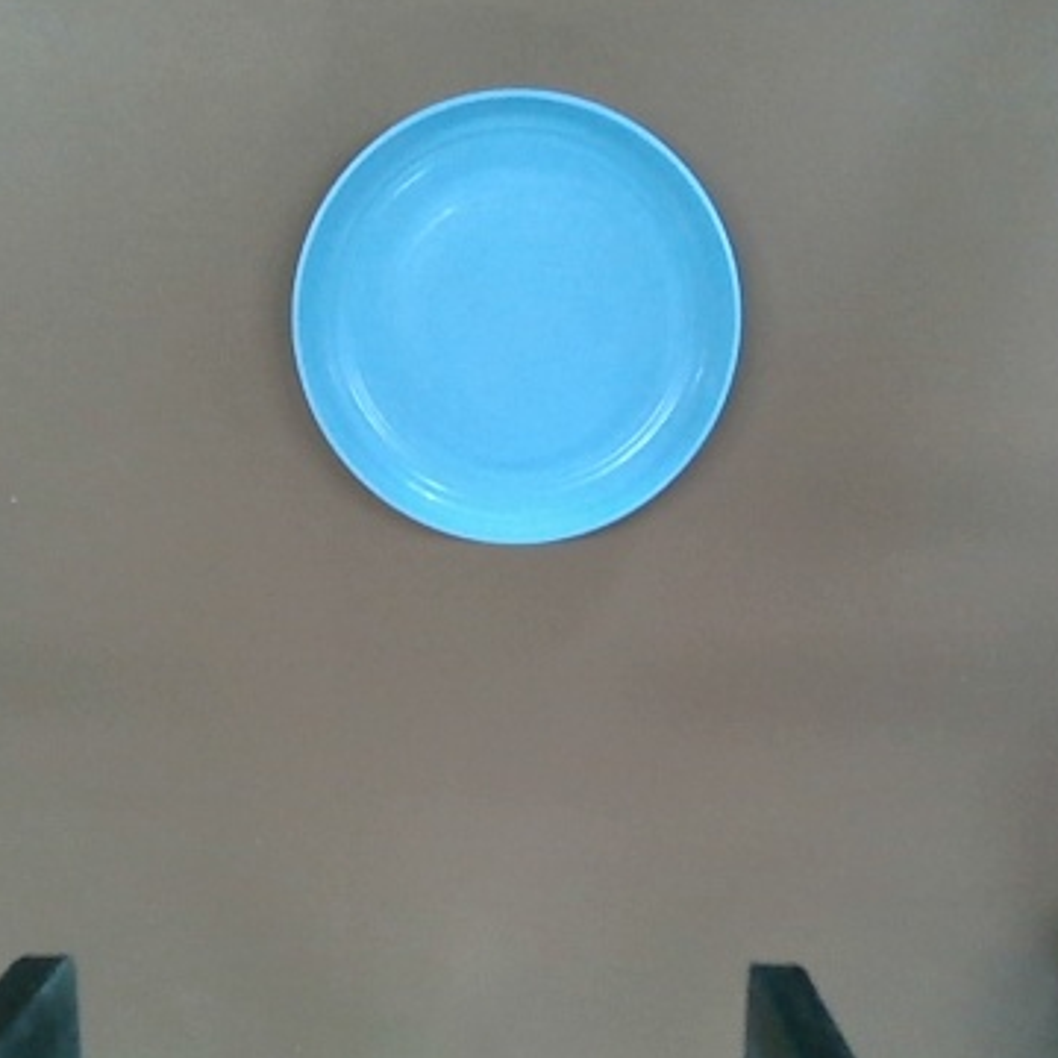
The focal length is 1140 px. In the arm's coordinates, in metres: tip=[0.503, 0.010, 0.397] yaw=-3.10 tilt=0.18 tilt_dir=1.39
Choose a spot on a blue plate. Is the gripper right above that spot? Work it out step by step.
Blue plate: pixel (512, 280)
Going straight down, the gripper lands at: (499, 460)
Gap right in the picture: about 0.006 m
Gap up in the picture: about 0.084 m
Picture right, in the arm's axes = (cos(yaw), sin(yaw)) = (cos(-3.10), sin(-3.10)) = (-0.999, -0.042)
Picture up, in the arm's axes = (-sin(yaw), cos(yaw)) = (0.042, -0.999)
Move = gap right * picture right + gap up * picture up = 0.006 * (-0.999, -0.042) + 0.084 * (0.042, -0.999) = (-0.002, -0.084) m
Goal = tip + move = (0.503, 0.010) + (-0.002, -0.084) = (0.501, -0.074) m
Distance to move = sqrt((-0.002)^2 + (-0.084)^2) = 0.084 m
Lined up (within 0.02 m)? 0.084 >= 0.02, so no
